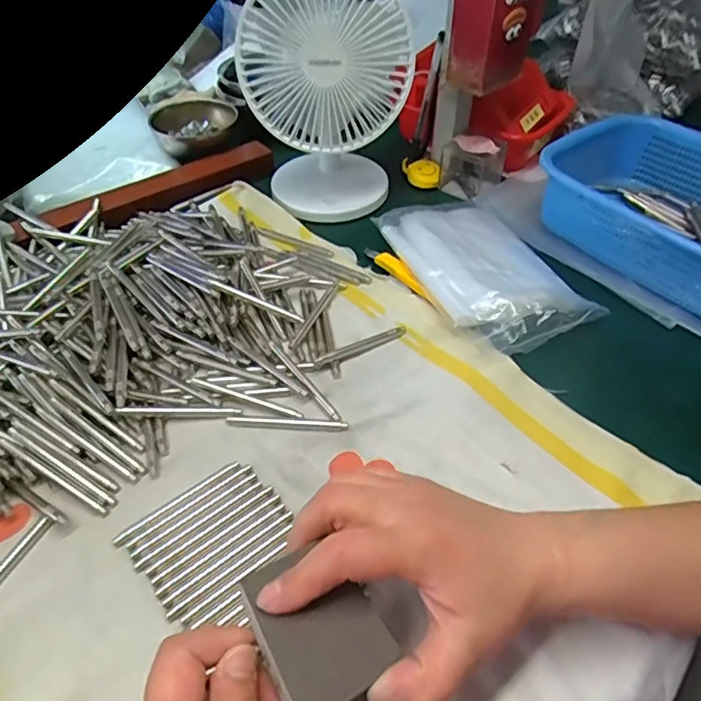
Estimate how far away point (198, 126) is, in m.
0.70
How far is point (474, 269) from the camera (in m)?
0.51
